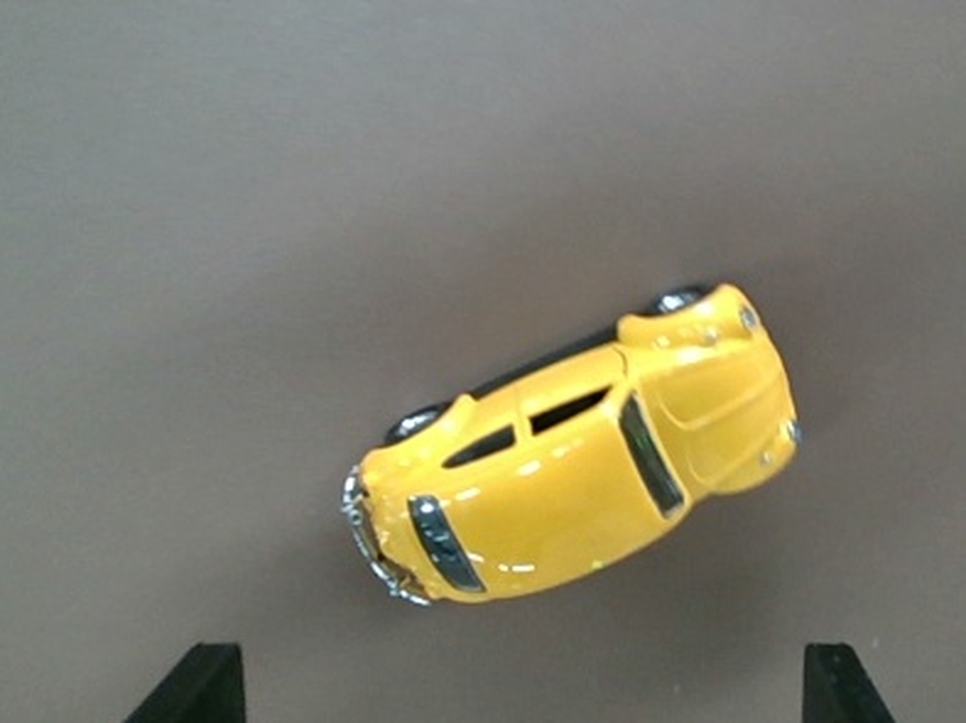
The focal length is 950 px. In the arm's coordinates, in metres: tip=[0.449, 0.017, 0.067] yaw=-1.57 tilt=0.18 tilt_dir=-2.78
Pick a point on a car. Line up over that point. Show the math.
Car: pixel (511, 488)
Going straight down, the gripper lands at: (525, 535)
Offset right in the picture ≈ -0.003 m
Offset up in the picture ≈ 0.011 m
Picture right, in the arm's axes = (cos(yaw), sin(yaw)) = (cos(-1.57), sin(-1.57)) = (0.001, -1.000)
Picture up, in the arm's axes = (-sin(yaw), cos(yaw)) = (1.000, 0.001)
Move = offset right · picture right + offset up · picture up = -0.003 · (0.001, -1.000) + 0.011 · (1.000, 0.001) = (0.011, 0.003) m
Goal = tip + move = (0.449, 0.017) + (0.011, 0.003) = (0.460, 0.020) m
Distance to move = √(0.011² + 0.003²) = 0.011 m
Lined up before moving (within 0.02 m)? 0.011 < 0.02, so yes
